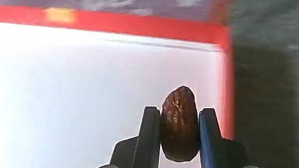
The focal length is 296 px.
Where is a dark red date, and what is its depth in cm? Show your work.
Location: (179, 130)
Opposite edges: (180, 86), (180, 162)
Apparent span = 162 - 86 = 76 px
Real span ≈ 3.0 cm
Depth = focal length · real span / apparent span = 296 · 3.0 / 76 = 11.7 cm
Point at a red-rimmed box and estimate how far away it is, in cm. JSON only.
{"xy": [95, 17], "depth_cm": 22.1}
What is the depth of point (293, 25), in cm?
25.2
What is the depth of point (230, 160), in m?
0.085
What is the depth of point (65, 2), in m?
0.269
